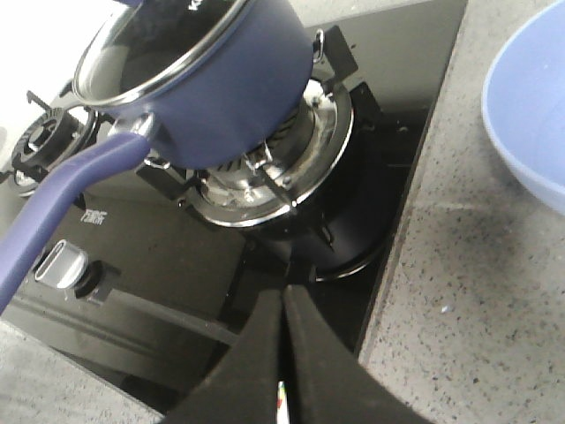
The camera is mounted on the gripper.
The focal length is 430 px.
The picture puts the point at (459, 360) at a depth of 23.6 centimetres.
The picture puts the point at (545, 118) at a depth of 26.6 centimetres.
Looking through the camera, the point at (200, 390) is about 7.0 centimetres away.
